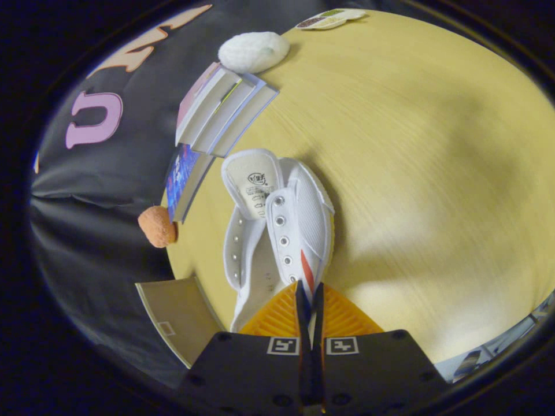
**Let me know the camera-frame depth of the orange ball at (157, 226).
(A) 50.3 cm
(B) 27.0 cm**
(A) 50.3 cm

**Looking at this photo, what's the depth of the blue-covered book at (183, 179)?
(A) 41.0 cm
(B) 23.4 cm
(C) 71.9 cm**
(A) 41.0 cm

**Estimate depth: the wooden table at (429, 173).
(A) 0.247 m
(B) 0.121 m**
(B) 0.121 m

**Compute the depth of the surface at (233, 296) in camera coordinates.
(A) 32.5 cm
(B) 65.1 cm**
(A) 32.5 cm

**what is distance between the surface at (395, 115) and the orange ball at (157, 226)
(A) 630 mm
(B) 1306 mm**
(A) 630 mm

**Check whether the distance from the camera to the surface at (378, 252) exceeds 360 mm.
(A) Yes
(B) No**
(B) No

